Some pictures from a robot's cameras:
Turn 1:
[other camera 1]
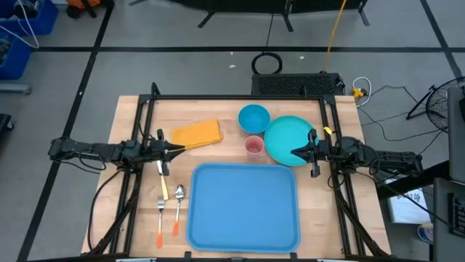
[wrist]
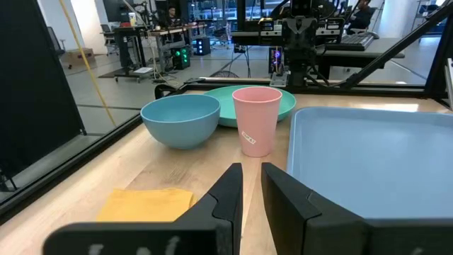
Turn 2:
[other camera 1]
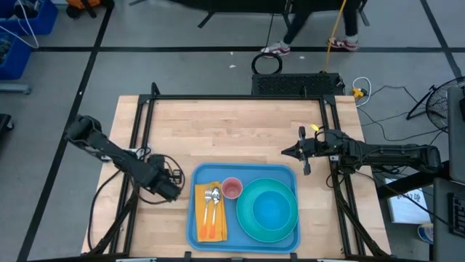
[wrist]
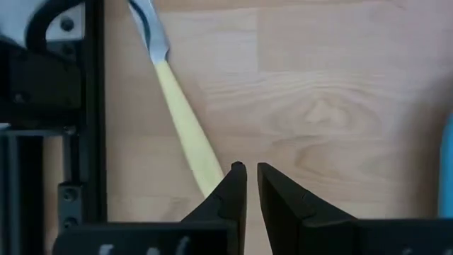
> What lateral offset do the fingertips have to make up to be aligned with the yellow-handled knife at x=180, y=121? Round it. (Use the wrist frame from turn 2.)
0.05 m left, approximately.
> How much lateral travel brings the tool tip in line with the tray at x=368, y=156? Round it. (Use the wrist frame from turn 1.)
Estimate: 0.24 m right.
